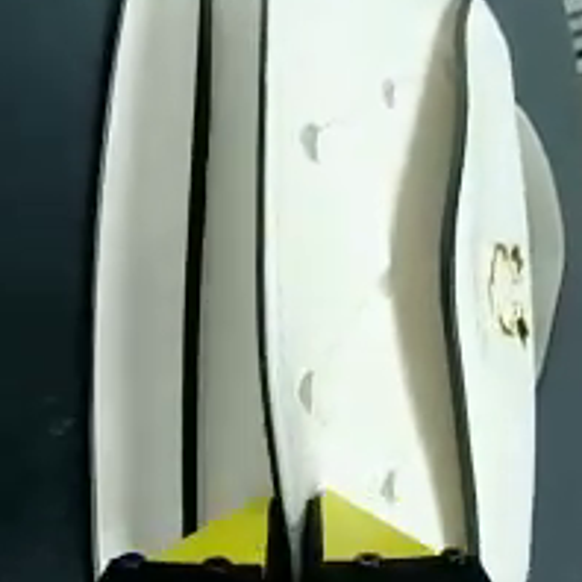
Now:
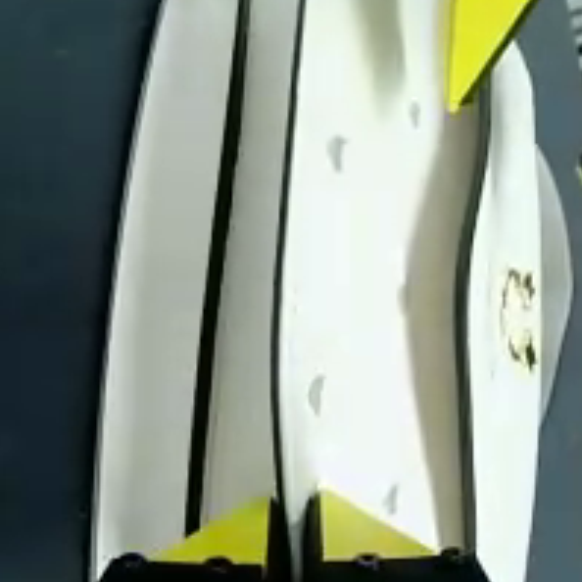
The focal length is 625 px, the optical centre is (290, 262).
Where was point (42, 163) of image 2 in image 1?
[13, 119]
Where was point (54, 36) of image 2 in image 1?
[29, 4]
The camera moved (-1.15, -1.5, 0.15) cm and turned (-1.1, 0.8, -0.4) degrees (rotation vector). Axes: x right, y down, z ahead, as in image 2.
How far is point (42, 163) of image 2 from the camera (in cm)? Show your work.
In image 1: (13, 119)
Lens distortion: too large to triangulate
Estimated depth ≈ 13.6 cm
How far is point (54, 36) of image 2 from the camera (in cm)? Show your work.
In image 1: (29, 4)
Lens distortion: too large to triangulate
Estimated depth ≈ 14.0 cm
